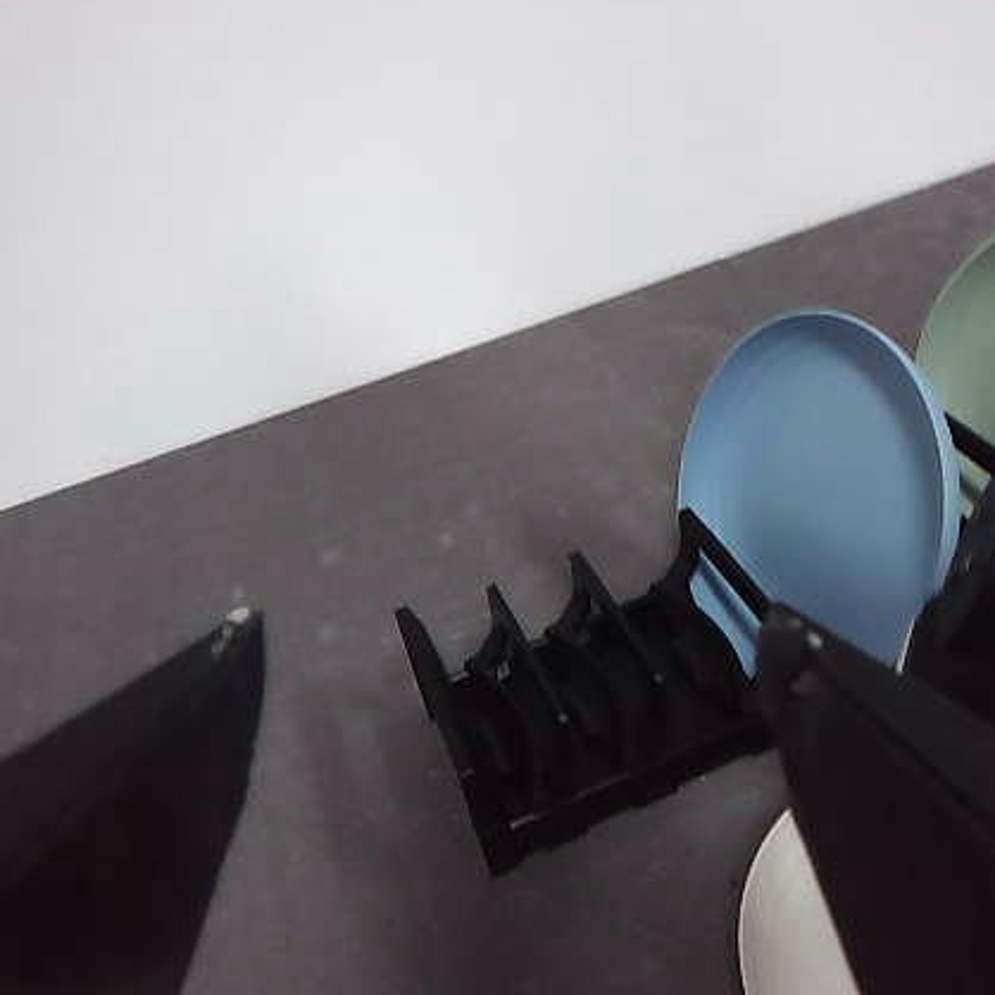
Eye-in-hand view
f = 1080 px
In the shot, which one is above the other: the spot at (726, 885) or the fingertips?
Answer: the fingertips
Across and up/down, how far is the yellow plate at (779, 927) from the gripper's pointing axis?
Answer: right 11.7 centimeters and down 30.3 centimeters
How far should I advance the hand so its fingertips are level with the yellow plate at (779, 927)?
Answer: 25.6 centimeters
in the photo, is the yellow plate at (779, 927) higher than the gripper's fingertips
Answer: no
